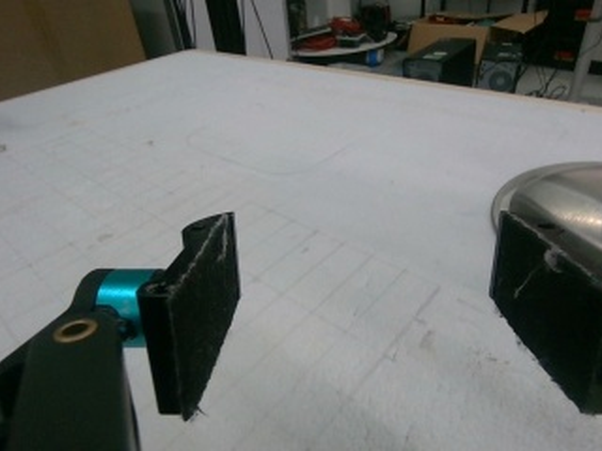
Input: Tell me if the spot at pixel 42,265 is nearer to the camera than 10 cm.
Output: Nope
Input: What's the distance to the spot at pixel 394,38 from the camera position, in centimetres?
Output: It's about 285 cm away.
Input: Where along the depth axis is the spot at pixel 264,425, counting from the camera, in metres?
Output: Depth: 0.15 m.
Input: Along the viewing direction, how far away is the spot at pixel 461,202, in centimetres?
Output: Depth: 25 cm.
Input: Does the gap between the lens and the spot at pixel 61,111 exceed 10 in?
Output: Yep
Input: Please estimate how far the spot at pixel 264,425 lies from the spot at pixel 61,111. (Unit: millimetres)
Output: About 475 mm.
